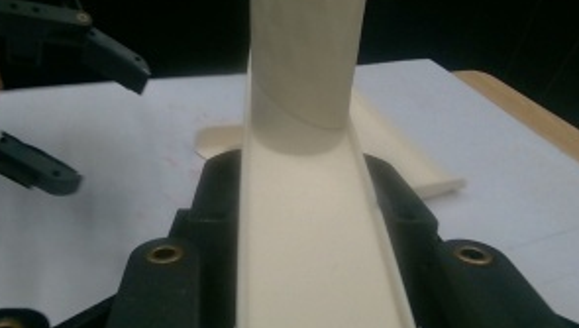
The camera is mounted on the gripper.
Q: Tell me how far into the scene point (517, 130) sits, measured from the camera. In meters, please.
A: Around 0.430 m.
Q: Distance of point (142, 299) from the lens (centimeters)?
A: Point (142, 299) sits about 6.0 cm away.
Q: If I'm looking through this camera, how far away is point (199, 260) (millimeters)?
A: Somewhere near 70 mm.
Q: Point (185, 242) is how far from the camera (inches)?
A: Maybe 2.9 in.
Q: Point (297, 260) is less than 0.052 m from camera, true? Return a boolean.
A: false
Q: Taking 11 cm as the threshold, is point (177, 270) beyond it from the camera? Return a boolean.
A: false
